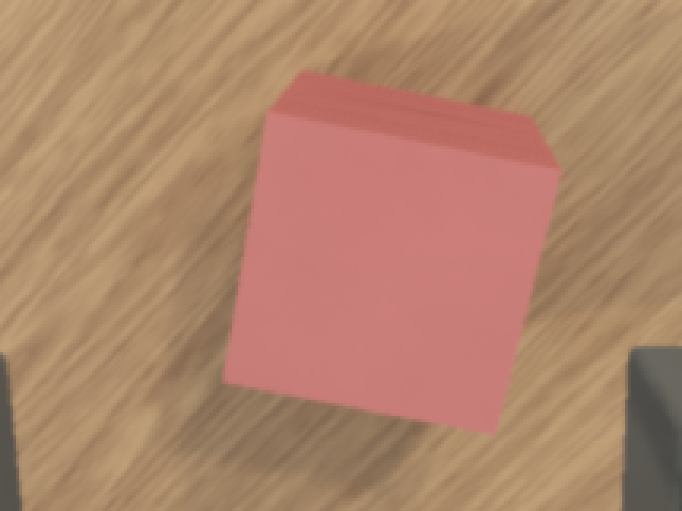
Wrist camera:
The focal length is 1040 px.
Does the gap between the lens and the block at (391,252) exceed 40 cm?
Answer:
No.
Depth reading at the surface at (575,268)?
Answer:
The surface at (575,268) has a depth from the camera of 26.9 cm.
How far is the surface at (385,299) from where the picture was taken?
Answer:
In camera coordinates, the surface at (385,299) has a depth of 21.3 cm.
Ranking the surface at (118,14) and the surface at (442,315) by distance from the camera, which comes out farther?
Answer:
Looking at the surface at (118,14) and the surface at (442,315), the one further back is the surface at (118,14).
